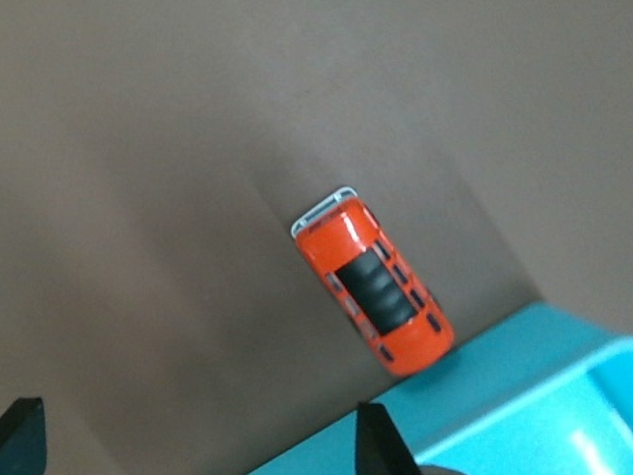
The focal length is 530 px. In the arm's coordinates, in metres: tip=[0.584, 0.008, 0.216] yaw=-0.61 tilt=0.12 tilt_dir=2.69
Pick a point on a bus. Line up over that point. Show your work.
Bus: pixel (373, 297)
Spot straight below the gripper: (257, 266)
Gap right in the picture ≈ 0.073 m
Gap up in the picture ≈ -0.006 m
Picture right, in the arm's axes = (cos(yaw), sin(yaw)) = (cos(-0.61), sin(-0.61)) = (0.820, -0.573)
Picture up, in the arm's axes = (-sin(yaw), cos(yaw)) = (0.573, 0.820)
Move = gap right × picture right + gap up × picture up = 0.073 × (0.820, -0.573) + (-0.006) × (0.573, 0.820) = (0.056, -0.047) m
New position = tip + move = (0.584, 0.008) + (0.056, -0.047) = (0.640, -0.039) m
Distance to move = √(0.056² + (-0.047)²) = 0.073 m
Already lined up (within 0.02 m)? 0.073 ≥ 0.02, so no
